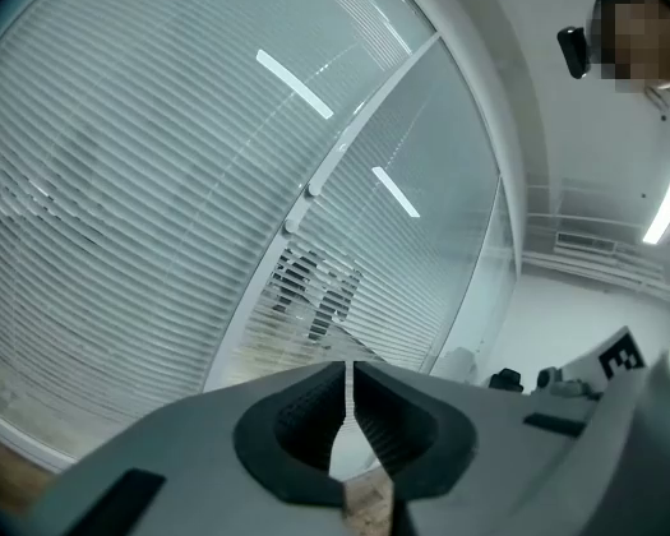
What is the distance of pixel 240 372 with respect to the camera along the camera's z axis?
42.8cm

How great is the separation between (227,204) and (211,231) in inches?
2.45

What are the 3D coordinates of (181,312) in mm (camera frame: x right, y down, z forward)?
(-315, 91, 338)

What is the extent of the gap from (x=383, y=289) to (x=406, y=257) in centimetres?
15.3

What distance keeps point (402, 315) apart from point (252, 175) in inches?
28.09

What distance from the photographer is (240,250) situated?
382 millimetres

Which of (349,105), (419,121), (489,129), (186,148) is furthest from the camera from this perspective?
(489,129)

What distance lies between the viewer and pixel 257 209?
15.06 inches

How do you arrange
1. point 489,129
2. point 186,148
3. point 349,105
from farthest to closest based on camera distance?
point 489,129, point 349,105, point 186,148

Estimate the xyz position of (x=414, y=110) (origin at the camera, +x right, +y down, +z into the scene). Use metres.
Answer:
(0.287, -0.591, 0.560)

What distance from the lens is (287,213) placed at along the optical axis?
40.4 centimetres

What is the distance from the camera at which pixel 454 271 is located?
95.7cm

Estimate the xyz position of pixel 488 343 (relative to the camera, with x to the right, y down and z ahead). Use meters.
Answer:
(2.087, 1.065, 2.099)

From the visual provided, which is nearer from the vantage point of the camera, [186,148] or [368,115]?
[186,148]

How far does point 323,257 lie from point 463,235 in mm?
893

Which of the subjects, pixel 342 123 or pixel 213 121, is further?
pixel 342 123

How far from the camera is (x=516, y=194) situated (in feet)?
5.347

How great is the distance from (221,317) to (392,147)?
0.674m

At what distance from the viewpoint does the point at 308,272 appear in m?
0.483

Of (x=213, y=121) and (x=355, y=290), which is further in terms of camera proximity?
(x=355, y=290)

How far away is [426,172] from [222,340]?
0.852 m

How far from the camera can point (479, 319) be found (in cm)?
147.0

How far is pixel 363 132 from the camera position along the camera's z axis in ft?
1.543
